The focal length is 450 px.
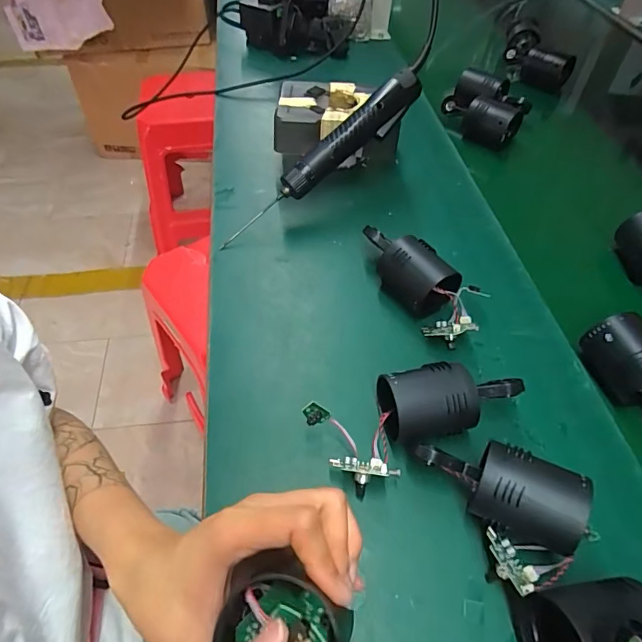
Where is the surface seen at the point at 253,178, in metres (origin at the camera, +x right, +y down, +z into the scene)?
(-0.091, -0.189, 0.596)

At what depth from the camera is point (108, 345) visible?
1347 millimetres

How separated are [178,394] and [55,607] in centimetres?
98.7

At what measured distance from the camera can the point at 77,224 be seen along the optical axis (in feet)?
5.49

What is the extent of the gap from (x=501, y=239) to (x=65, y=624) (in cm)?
53.5

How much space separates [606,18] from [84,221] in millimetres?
1695

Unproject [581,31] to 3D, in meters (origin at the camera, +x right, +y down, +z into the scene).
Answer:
(0.638, -0.713, 1.146)

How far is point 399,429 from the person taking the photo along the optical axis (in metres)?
0.36

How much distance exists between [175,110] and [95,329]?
69.9 centimetres

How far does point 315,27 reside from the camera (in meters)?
0.85

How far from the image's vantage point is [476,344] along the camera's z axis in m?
0.44

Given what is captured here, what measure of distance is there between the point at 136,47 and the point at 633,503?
6.466ft

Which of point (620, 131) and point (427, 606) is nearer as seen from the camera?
point (427, 606)

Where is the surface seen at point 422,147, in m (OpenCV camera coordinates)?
(0.146, -0.252, 0.665)

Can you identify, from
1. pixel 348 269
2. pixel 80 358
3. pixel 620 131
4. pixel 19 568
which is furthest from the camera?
pixel 80 358

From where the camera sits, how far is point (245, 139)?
681 mm

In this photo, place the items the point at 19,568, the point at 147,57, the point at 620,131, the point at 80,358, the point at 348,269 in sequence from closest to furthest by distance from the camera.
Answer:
the point at 19,568
the point at 348,269
the point at 620,131
the point at 80,358
the point at 147,57

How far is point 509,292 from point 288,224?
0.853ft

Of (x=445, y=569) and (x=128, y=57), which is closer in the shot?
(x=445, y=569)

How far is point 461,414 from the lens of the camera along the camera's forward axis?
0.35 m

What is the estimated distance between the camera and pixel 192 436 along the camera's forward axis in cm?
115.9

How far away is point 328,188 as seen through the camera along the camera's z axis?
1.971 feet

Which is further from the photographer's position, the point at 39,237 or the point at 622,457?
the point at 39,237
